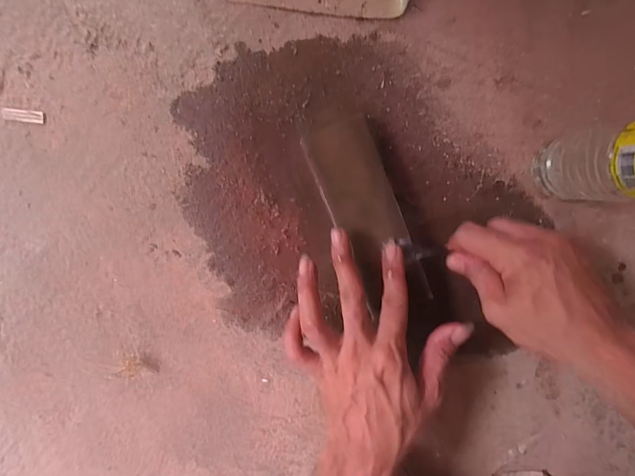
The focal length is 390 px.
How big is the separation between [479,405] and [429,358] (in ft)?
0.437

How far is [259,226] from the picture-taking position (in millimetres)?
381

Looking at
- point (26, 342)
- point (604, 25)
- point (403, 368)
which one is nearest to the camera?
point (403, 368)

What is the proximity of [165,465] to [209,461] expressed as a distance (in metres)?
0.049

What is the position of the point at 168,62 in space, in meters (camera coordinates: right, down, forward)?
(-0.139, -0.164, 0.360)

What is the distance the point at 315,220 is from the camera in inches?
14.97

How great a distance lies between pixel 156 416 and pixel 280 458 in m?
0.140

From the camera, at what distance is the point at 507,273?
29.0 cm

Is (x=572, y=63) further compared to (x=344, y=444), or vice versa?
(x=572, y=63)

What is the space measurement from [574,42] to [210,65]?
1.082ft

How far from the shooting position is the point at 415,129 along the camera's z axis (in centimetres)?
36.3

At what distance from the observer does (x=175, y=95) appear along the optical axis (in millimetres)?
365

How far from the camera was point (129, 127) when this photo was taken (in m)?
0.369

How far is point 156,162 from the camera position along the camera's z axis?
37.5 cm

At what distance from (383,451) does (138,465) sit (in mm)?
285

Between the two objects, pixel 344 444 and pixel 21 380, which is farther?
pixel 21 380

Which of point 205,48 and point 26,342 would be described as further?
point 26,342

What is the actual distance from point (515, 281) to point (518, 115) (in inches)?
6.70

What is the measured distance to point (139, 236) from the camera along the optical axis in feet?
1.254

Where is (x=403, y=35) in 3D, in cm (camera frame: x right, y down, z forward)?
(7.8, -18.3, 35.1)

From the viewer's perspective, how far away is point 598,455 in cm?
40.0

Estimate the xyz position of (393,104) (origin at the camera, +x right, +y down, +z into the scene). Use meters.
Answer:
(0.071, -0.124, 0.359)

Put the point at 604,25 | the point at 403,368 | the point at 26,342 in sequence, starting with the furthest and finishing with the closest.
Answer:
the point at 26,342 > the point at 604,25 > the point at 403,368
